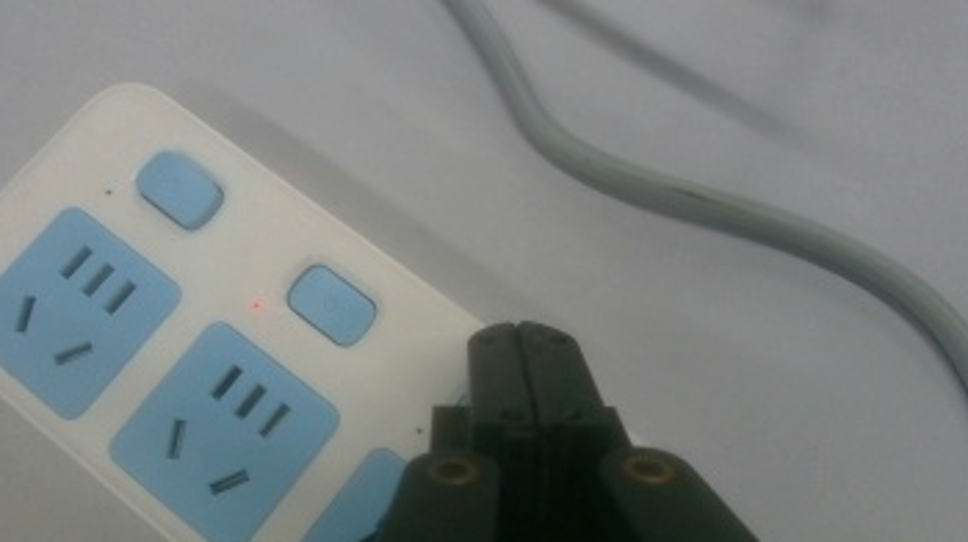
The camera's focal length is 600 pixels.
[request] Horizontally speaking, does the power strip need to move left or right to be in the middle of the image?
[reply] right
[request] How should the blue button located at column 178, row 186 be displaced, using the camera's left/right, up/down and forward/back directions, so that it sits where the power strip located at column 189, row 324 is? (Unit: centimetres)
[reply] right 0.5 cm, down 3.0 cm and back 0.6 cm
[request] Is the blue button too wide for a parallel gripper with a 2.4 cm stroke? (Y/N)
[reply] N
